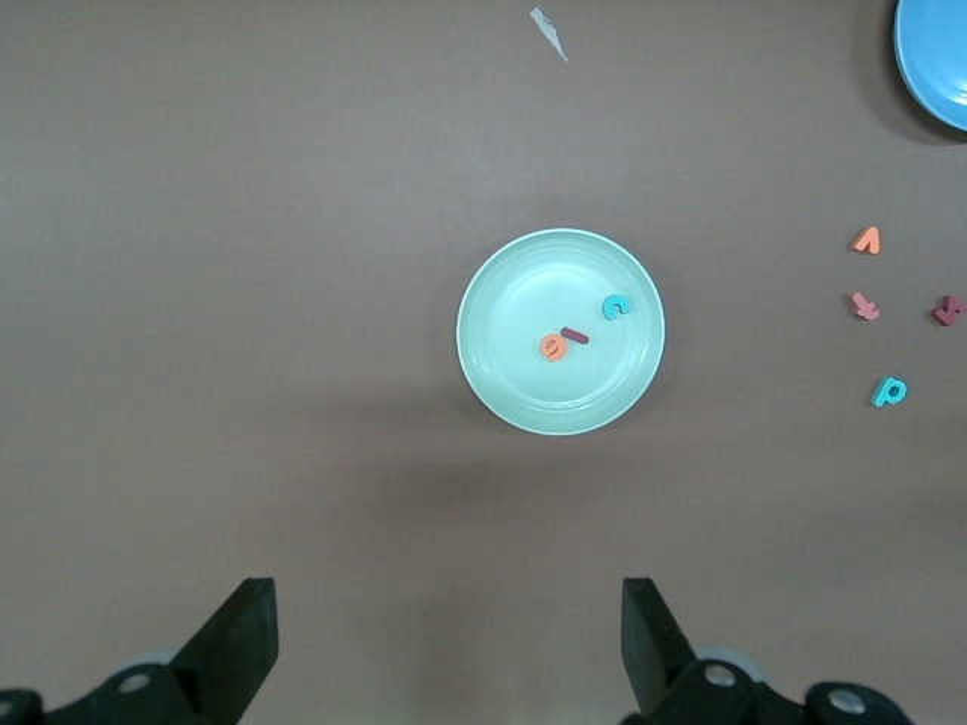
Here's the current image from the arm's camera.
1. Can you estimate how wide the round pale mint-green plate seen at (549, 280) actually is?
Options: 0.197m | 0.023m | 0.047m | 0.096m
0.197m
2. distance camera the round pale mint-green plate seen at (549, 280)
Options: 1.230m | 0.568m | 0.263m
0.568m
